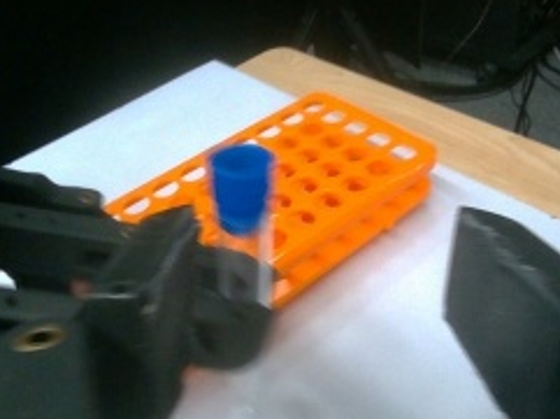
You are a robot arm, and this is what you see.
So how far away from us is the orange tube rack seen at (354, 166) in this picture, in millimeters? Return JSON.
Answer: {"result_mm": 333}
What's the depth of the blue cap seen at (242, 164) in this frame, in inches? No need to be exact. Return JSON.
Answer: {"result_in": 5}
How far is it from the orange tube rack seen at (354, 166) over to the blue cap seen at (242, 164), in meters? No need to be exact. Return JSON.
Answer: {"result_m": 0.22}
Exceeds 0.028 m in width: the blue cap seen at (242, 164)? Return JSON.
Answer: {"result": false}
